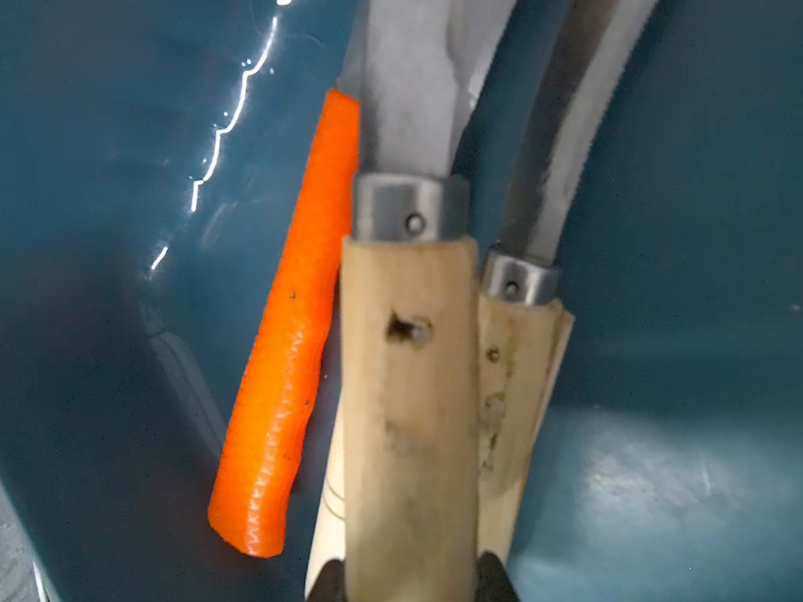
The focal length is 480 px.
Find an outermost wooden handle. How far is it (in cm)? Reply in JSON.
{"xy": [411, 388], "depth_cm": 6.5}
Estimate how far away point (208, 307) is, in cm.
17.9
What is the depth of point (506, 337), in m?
0.10
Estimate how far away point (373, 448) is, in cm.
6.8
